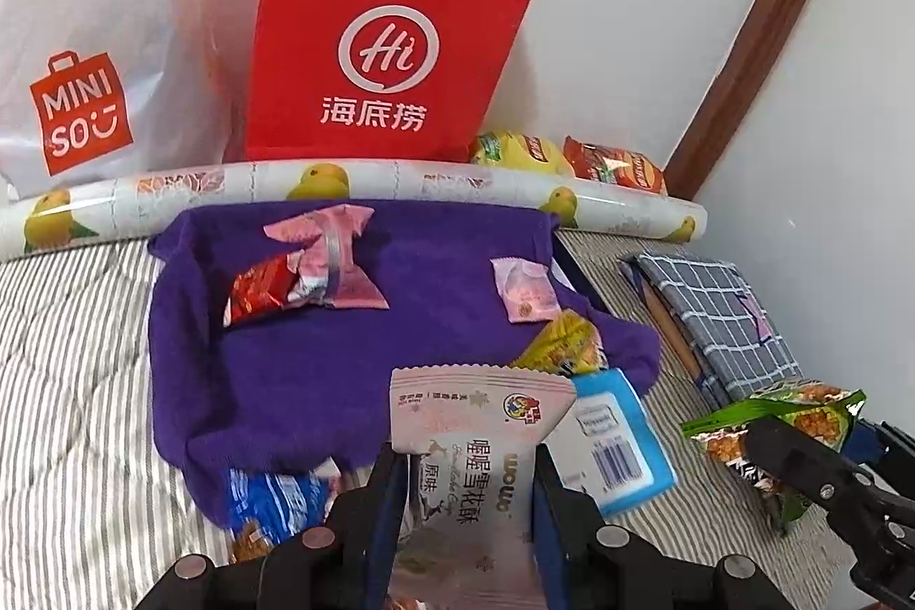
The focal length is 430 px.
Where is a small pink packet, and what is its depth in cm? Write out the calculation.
Pixel: (524, 291)
Edge pixels: (500, 297), (549, 280)
Apparent size = sqrt((549 - 500)^2 + (297 - 280)^2) = 52 px
Actual size: about 4.5 cm
Depth = focal length * actual size / apparent size = 430 * 4.5 / 52 = 37.2 cm
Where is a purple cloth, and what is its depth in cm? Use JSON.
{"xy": [331, 343], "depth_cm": 28.5}
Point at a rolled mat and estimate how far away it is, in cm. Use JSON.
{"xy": [345, 189], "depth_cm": 33.1}
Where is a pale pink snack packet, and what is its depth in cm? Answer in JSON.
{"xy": [471, 463], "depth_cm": 10.2}
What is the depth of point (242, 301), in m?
0.26
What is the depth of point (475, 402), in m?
0.11
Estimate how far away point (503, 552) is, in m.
0.10
